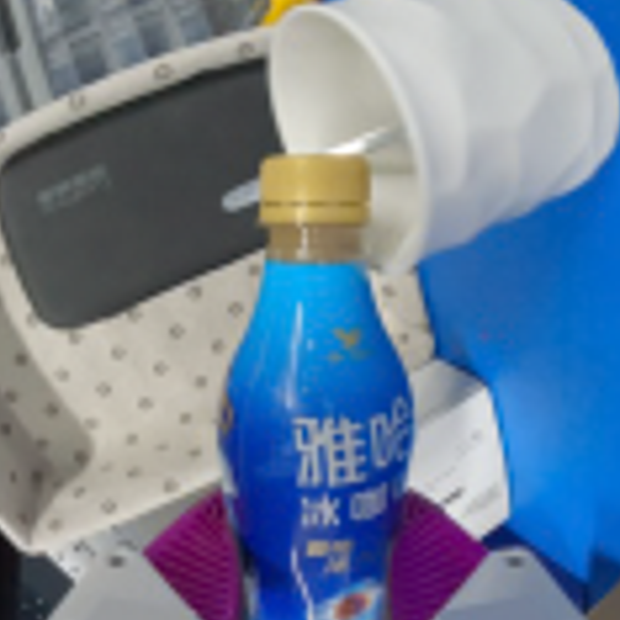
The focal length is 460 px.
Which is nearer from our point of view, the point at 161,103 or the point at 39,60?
the point at 161,103

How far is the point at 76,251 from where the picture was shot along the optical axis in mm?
226

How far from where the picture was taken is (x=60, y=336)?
304 mm

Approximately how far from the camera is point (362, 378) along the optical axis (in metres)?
0.100

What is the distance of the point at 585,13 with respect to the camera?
0.363 feet

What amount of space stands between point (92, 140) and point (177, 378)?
0.196m

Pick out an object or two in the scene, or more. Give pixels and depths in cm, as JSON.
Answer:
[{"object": "white paper cup", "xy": [458, 103], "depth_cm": 9.1}, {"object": "bottle", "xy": [320, 453], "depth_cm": 9.7}]

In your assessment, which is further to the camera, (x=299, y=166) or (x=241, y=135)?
(x=241, y=135)

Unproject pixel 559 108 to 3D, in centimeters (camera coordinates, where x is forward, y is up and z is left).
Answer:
(10.3, 5.4, -6.8)

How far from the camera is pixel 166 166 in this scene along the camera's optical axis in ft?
0.765

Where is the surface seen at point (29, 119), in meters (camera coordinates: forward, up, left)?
(0.196, 0.100, 0.149)

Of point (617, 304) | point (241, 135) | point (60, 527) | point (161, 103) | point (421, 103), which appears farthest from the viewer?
point (60, 527)

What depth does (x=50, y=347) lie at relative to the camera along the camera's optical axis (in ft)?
0.996

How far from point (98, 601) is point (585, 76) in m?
0.181

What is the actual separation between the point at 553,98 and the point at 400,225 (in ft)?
0.211

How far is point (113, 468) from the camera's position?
315mm

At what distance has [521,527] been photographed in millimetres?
329

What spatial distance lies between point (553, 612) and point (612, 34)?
0.540ft
